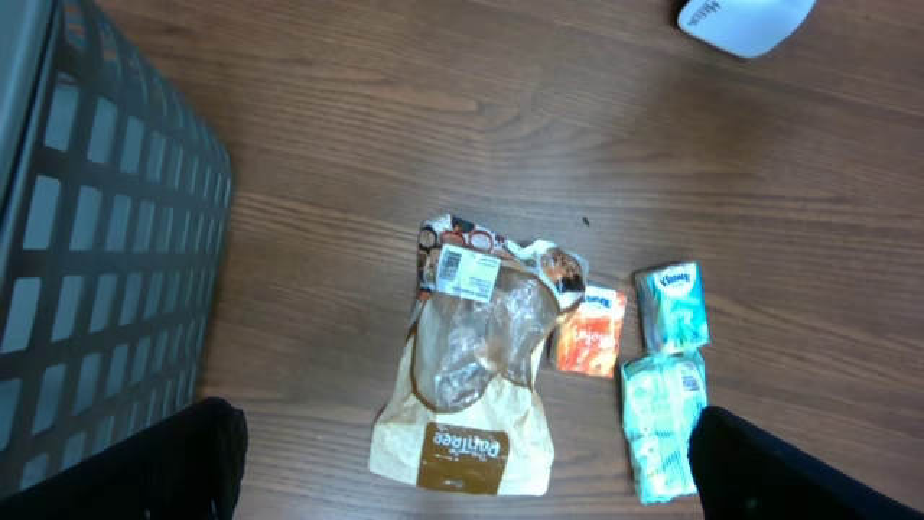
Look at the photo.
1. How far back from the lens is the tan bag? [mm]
375 millimetres
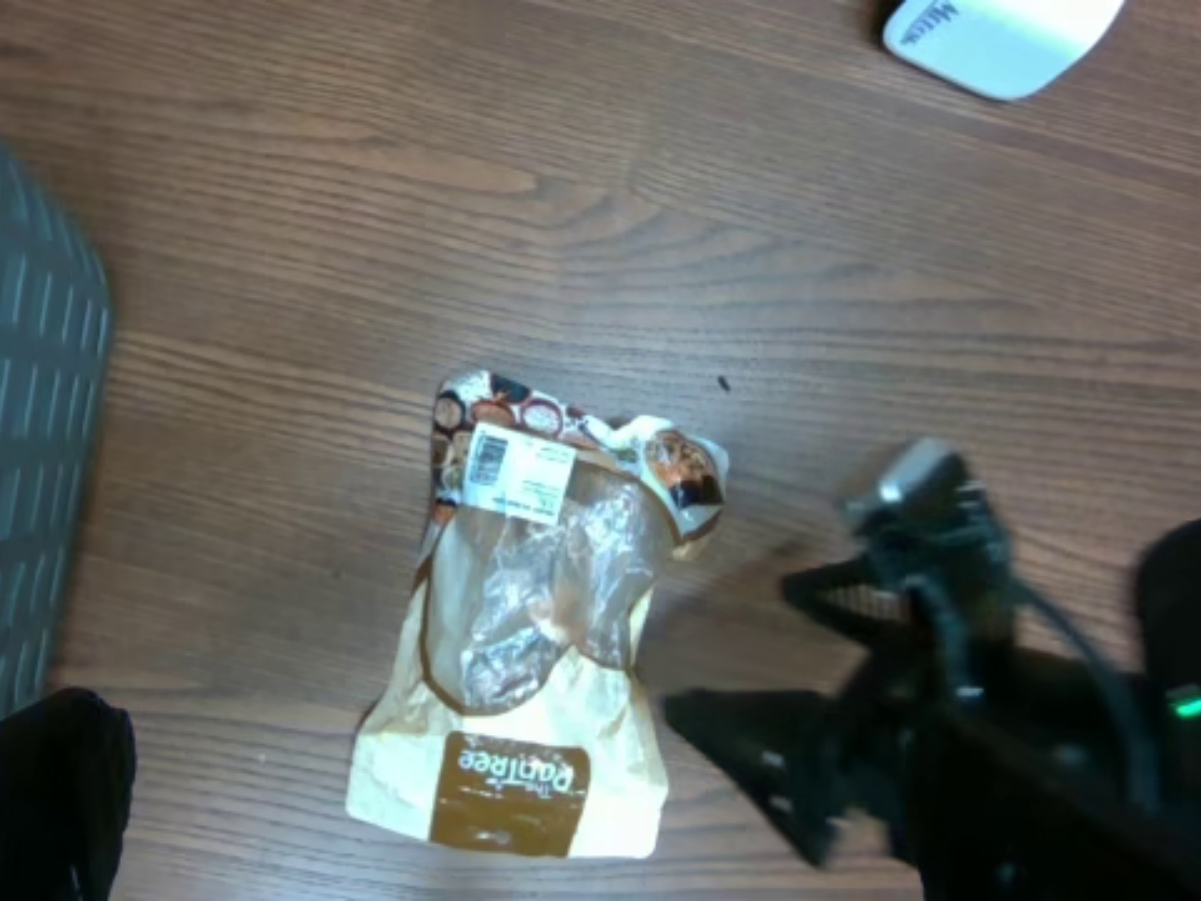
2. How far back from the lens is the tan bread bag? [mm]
374 millimetres
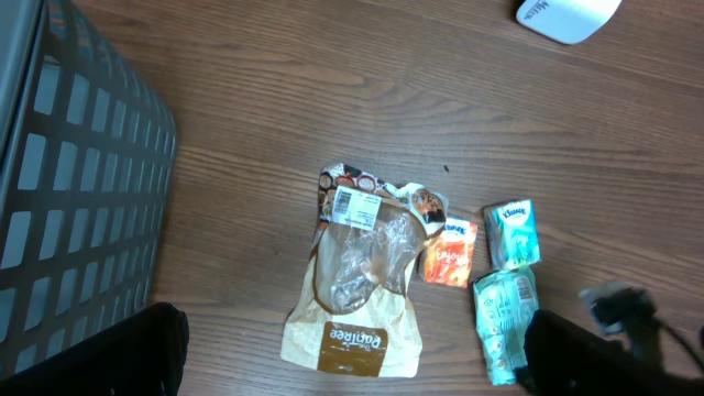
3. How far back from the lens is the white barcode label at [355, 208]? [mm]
377 millimetres
